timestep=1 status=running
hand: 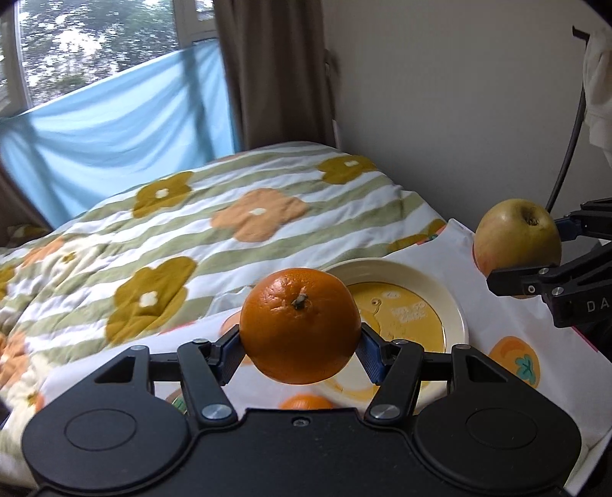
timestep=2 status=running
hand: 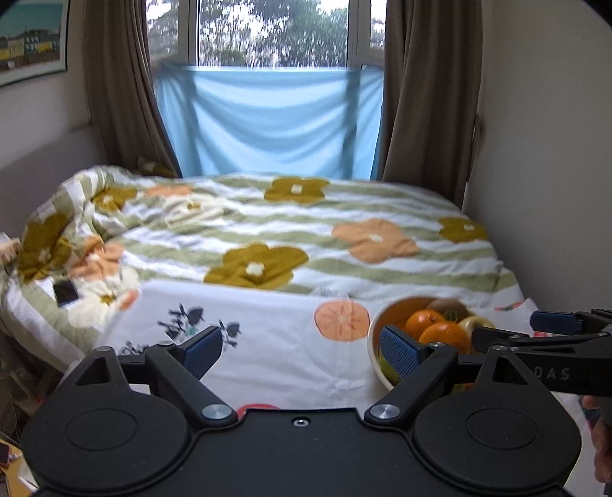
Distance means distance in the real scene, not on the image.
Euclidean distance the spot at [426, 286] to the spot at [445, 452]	77 cm
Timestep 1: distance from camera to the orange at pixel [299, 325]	11 cm
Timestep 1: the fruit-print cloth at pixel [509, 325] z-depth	29 cm
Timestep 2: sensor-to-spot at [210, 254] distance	86 cm
